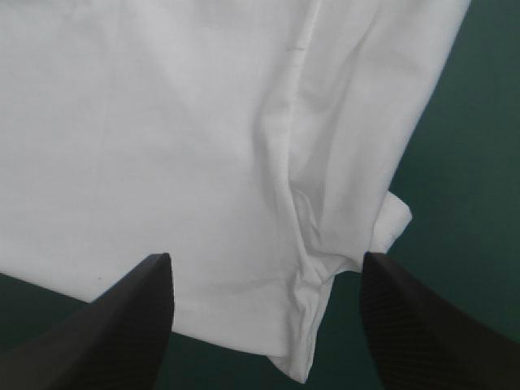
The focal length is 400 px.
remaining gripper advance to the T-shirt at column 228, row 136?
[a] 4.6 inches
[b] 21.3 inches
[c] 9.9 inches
[a]
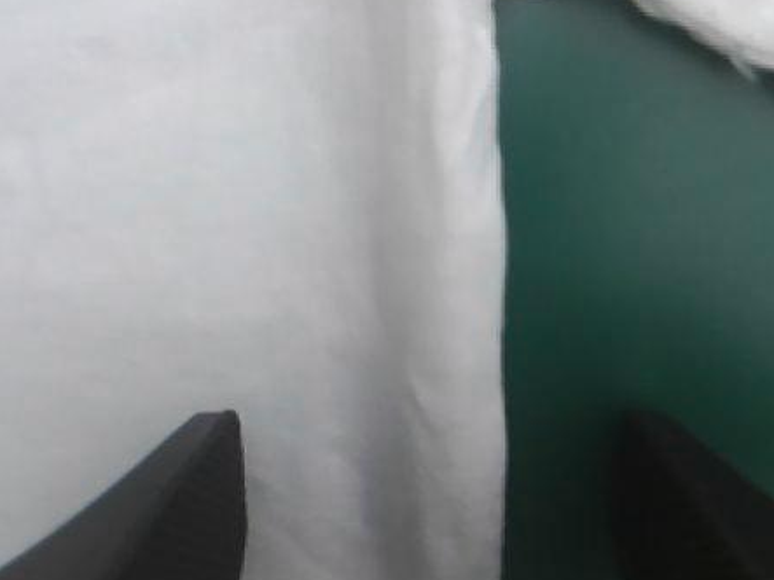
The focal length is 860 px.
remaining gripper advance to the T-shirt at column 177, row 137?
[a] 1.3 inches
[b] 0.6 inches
[b]
